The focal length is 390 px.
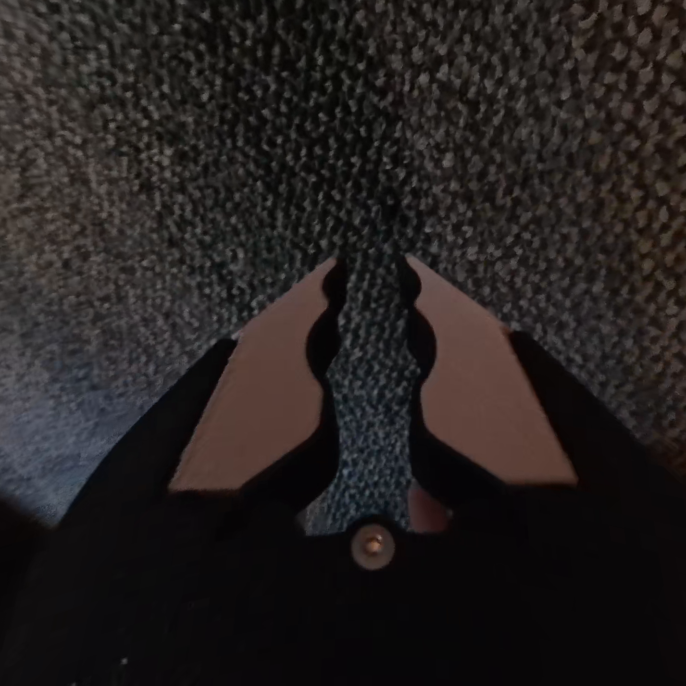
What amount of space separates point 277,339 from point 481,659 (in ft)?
0.228

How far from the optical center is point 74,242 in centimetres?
23.5

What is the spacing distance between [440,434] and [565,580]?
0.090 ft

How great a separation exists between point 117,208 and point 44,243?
0.065 m

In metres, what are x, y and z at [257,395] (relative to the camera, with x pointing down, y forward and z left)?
(0.010, 0.083, 0.017)

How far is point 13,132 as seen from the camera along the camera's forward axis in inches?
8.09

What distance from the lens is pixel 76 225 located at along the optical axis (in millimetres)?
227

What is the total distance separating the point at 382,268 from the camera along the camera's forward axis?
0.603 feet

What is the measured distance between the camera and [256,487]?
6.7 cm

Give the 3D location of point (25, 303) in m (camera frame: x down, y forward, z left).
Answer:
(-0.030, 0.277, 0.209)

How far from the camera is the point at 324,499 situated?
0.299 m

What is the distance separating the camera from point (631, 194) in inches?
5.26

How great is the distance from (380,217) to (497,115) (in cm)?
6.2

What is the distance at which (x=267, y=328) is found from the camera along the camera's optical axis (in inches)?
3.94

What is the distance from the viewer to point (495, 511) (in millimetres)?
62

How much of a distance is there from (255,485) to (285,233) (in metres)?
0.146

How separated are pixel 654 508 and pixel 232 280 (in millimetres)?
200

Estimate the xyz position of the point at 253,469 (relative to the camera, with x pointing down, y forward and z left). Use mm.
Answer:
(21, 70, 14)
